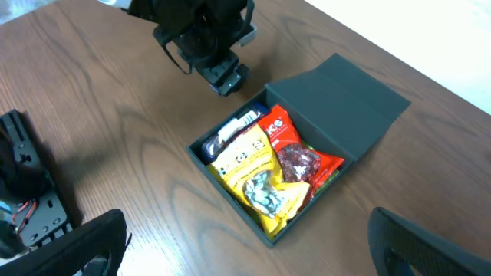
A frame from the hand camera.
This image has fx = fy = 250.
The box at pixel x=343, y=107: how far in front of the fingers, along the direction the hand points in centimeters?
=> 39.3
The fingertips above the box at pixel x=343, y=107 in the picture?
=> no
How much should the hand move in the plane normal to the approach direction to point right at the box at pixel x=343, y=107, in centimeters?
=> right by 19.2; down by 7.8
